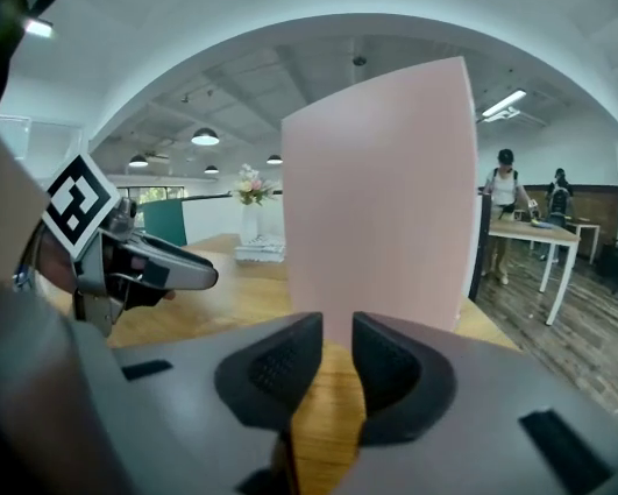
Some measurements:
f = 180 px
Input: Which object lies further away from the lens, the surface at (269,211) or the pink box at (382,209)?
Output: surface at (269,211)
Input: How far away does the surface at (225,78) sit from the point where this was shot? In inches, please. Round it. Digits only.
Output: 94
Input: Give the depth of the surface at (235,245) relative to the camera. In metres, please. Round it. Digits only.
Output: 0.76
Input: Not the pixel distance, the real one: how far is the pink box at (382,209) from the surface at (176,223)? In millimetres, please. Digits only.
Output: 1380
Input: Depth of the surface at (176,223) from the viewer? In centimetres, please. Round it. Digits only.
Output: 110
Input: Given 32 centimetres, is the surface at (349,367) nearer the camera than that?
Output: Yes.
